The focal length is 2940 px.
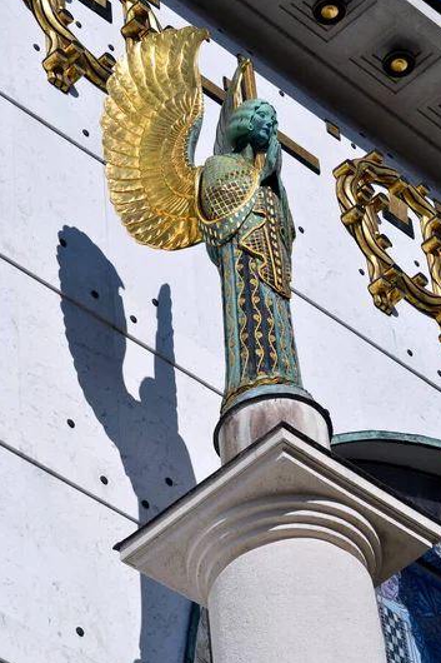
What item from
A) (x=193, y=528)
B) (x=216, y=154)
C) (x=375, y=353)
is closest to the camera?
(x=193, y=528)

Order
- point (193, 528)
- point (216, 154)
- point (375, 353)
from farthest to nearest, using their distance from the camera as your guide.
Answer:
1. point (375, 353)
2. point (216, 154)
3. point (193, 528)

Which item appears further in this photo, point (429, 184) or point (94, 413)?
point (429, 184)

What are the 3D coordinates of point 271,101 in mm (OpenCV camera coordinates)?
(264, -1181, 15161)

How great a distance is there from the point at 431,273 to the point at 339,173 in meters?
0.76

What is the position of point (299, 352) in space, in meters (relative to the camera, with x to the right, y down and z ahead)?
(0.35, 0.09, 13.25)

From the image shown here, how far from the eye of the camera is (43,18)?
43.8ft

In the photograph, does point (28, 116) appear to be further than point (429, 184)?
No

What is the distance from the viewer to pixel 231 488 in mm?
9539

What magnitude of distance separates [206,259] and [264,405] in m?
3.09

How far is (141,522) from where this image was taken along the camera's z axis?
11.0 m

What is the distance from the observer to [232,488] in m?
9.54

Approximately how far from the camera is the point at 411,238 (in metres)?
15.5

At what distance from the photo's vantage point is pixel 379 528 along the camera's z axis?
32.2 feet

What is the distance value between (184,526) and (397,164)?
674cm

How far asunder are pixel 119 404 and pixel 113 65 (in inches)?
101

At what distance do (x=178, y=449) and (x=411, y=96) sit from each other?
16.6 ft

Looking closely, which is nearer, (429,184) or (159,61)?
(159,61)

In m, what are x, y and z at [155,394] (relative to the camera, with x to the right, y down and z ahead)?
(-0.26, 0.25, 11.76)

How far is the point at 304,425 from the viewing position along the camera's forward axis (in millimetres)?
9931

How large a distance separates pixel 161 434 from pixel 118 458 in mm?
431

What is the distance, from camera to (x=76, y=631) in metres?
10.1

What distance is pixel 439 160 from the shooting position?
16.4 m
